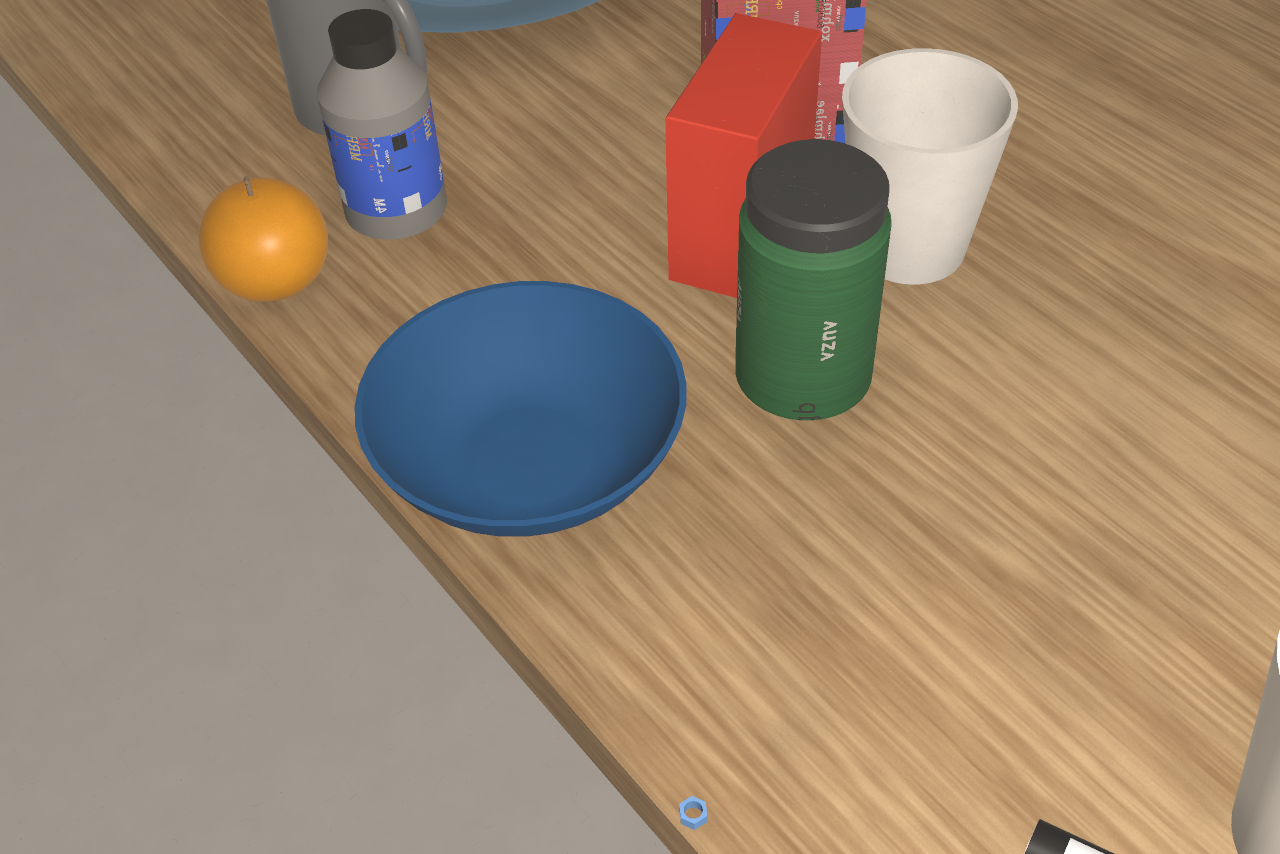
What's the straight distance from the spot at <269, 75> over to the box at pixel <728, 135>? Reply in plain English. That's roughly 33.3 cm.
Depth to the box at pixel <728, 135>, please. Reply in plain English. 65.2 cm.
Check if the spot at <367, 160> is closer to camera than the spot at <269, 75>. yes
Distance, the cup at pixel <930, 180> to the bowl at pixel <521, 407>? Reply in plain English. About 21.0 cm apart.
